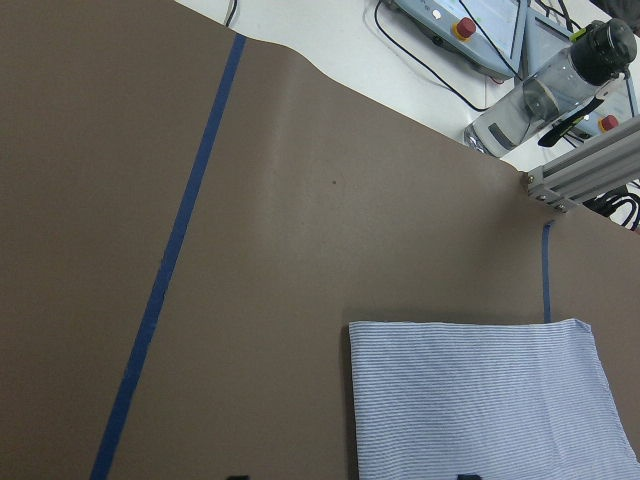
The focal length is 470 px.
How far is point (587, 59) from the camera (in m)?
0.54
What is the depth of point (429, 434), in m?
0.39
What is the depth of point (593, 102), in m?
0.55
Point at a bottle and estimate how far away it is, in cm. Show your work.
Position in the image: (574, 74)
Opposite edges: (537, 72), (568, 111)
Apparent size = sqrt((568 - 537)**2 + (111 - 72)**2) = 50 px
Physical size ~ 6.4 cm
Distance from the camera = focal length * physical size / apparent size = 470 * 6.4 / 50 = 60.2 cm
